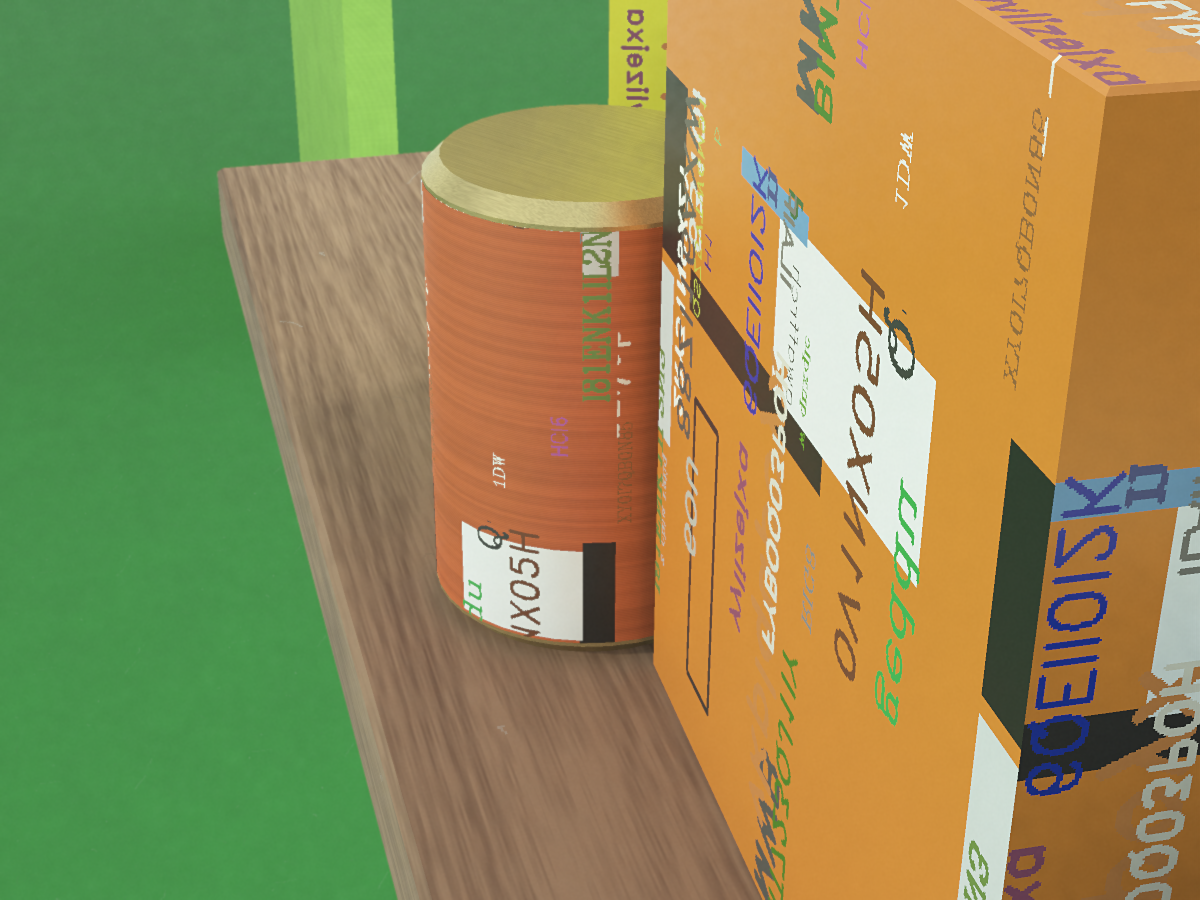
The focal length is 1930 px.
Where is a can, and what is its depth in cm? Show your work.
Location: (547, 370)
Endpoints: (532, 644), (544, 107)
Size in pixels = sqrt((544 - 532)^2 + (644 - 107)^2) = 537 px
Actual size: about 12.4 cm
Depth = focal length * actual size / size in pixels = 1930 * 12.4 / 537 = 44.6 cm
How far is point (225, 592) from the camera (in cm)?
196.2
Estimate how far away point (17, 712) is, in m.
1.775
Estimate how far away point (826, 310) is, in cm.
29.9
